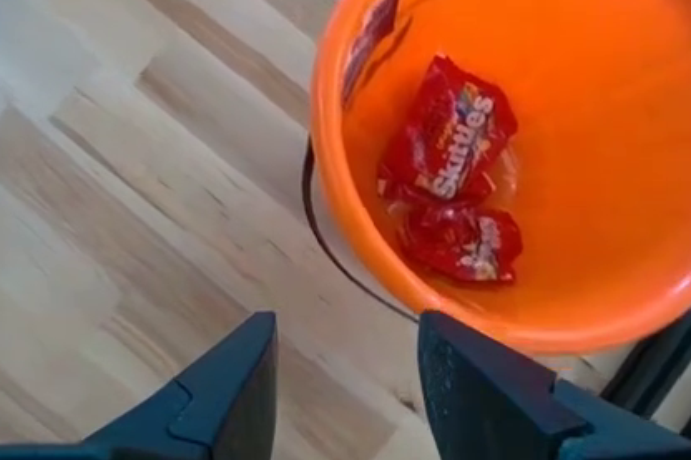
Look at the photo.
> If the camera pans steadily, which direction, left or right, makes the red packet at (x=450, y=140) drop out of view soonest?
Options: right | left
left
> To slide the red packet at (x=450, y=140) toward the centre of the photo, which side of it should I push, left or right?
Options: left | right
right
